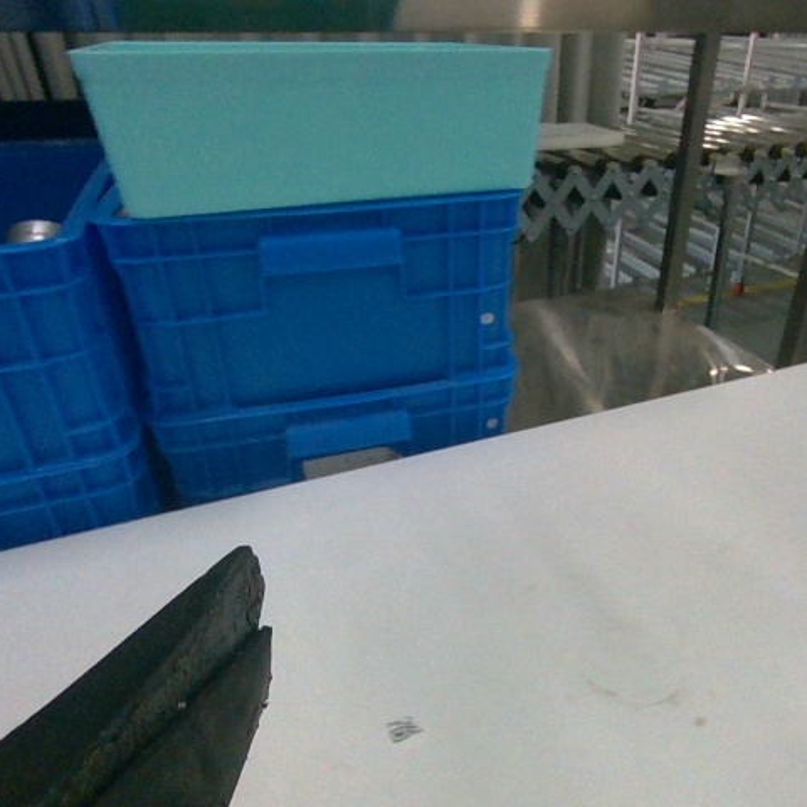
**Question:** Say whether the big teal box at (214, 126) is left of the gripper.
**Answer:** yes

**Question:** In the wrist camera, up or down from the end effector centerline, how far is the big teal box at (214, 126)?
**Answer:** Looks like 0.010 m up.

